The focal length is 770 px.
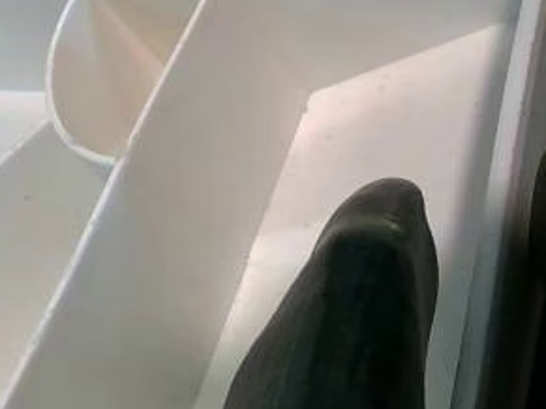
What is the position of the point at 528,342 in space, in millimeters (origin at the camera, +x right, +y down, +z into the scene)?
(31, 17, 92)

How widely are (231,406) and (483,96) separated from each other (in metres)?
0.087

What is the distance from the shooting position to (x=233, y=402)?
0.235ft

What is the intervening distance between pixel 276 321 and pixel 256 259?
0.072 metres

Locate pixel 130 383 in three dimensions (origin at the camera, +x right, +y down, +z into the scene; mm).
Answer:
(-21, 26, 123)

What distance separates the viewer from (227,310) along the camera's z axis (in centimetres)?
14.2

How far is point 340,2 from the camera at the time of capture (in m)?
0.145

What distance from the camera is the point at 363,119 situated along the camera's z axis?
0.493 feet

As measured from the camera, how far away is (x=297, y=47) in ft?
0.503

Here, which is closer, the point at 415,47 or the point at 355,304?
the point at 355,304

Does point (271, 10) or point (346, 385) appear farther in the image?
point (271, 10)

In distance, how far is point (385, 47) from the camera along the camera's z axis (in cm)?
15.2

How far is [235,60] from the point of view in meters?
0.146

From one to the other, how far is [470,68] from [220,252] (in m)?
0.058

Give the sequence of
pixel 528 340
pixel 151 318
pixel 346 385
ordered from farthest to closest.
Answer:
pixel 151 318 > pixel 528 340 > pixel 346 385

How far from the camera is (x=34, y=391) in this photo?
0.372 ft

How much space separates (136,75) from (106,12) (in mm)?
15

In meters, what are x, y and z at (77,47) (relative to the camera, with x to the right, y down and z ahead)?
(-0.038, -0.031, 0.154)

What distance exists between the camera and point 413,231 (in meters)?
0.080

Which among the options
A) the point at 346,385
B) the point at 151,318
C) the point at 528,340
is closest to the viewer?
the point at 346,385

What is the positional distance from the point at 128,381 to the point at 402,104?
0.228 feet

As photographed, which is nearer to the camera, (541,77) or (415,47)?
(541,77)
